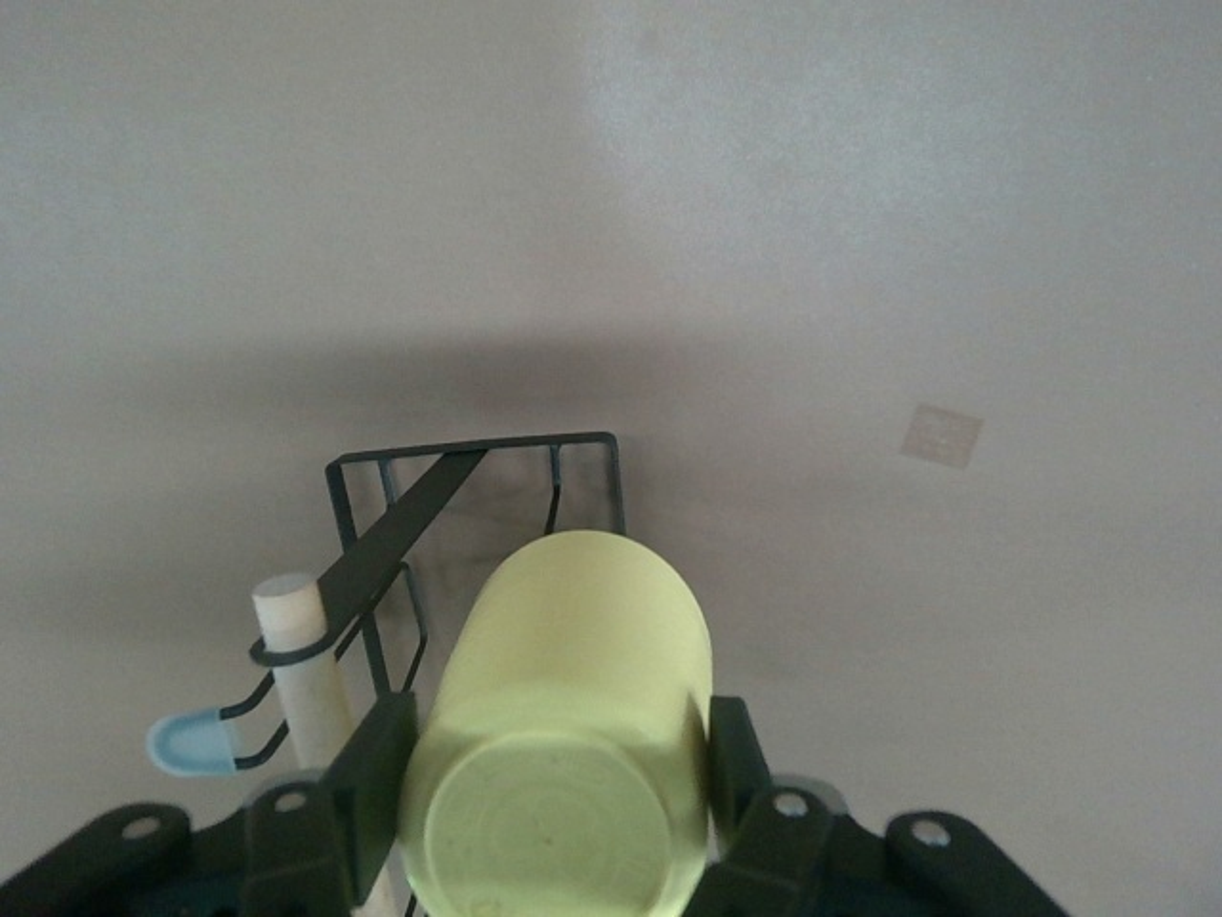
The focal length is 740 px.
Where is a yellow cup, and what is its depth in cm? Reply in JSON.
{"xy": [558, 803], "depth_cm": 12.7}
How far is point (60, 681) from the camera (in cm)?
38.2
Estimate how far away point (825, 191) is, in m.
0.29
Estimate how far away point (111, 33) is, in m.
0.29
